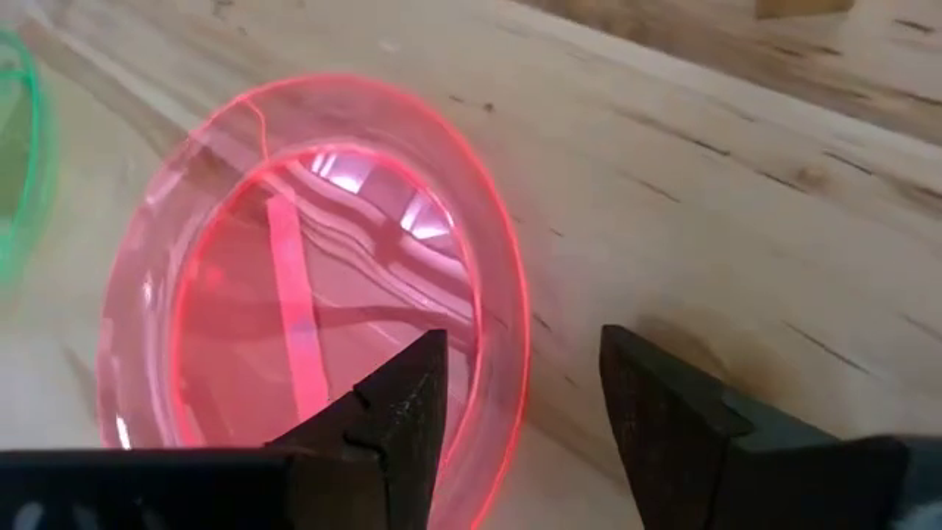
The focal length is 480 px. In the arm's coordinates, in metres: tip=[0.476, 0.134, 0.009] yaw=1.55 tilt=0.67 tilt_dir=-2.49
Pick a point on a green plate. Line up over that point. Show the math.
Green plate: at (27, 146)
Spot straight below the gripper: (546, 346)
Error right in the picture ≈ -0.265 m
Error up in the picture ≈ 0.097 m
Picture right, in the arm's axes = (cos(yaw), sin(yaw)) = (cos(1.55), sin(1.55)) = (0.021, 1.000)
Picture up, in the arm's axes = (-sin(yaw), cos(yaw)) = (-1.000, 0.021)
Move = error right × picture right + error up × picture up = -0.265 × (0.021, 1.000) + 0.097 × (-1.000, 0.021) = (-0.103, -0.263) m
New position = tip + move = (0.476, 0.134) + (-0.103, -0.263) = (0.373, -0.129) m
Distance to move = √((-0.103)² + (-0.263)²) = 0.282 m
Lined up to begin with (within 0.02 m)? 0.282 ≥ 0.02, so no
